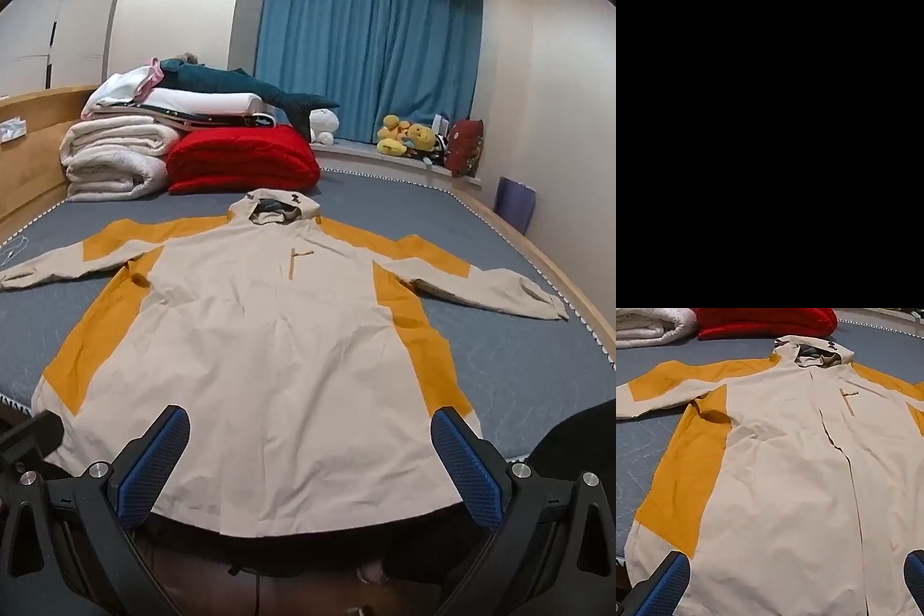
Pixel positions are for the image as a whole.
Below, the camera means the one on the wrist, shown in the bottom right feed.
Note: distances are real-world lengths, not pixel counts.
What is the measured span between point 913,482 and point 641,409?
59.2 centimetres

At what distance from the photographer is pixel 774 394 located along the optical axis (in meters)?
0.590

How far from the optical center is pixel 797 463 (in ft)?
1.278

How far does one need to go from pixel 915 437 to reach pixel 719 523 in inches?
16.74

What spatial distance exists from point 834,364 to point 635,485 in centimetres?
64.5

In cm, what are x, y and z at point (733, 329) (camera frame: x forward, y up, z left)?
(97.9, 56.3, 16.6)

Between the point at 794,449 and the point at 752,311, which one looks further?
the point at 752,311

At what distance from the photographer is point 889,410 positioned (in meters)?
0.575

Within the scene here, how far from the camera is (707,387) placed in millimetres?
587

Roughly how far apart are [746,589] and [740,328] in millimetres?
1012

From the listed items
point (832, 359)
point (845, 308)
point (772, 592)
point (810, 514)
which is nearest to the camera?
point (772, 592)

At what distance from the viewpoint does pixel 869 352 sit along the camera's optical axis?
954mm

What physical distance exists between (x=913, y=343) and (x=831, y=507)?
4.562 ft

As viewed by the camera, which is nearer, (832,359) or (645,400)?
(645,400)

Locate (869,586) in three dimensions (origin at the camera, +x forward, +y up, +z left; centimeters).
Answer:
(26.6, -15.0, -11.8)

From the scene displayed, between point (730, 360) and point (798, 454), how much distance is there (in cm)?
48.9

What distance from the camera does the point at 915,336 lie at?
53.83 inches

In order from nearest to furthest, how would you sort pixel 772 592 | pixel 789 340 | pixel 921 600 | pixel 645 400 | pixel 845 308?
1. pixel 921 600
2. pixel 772 592
3. pixel 645 400
4. pixel 789 340
5. pixel 845 308

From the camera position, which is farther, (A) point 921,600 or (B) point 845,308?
(B) point 845,308

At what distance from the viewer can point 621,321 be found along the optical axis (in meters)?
0.914

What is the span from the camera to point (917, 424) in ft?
1.757

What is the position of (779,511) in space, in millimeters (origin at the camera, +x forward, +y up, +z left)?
(335, -66, -12)

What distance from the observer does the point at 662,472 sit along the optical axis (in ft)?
1.239
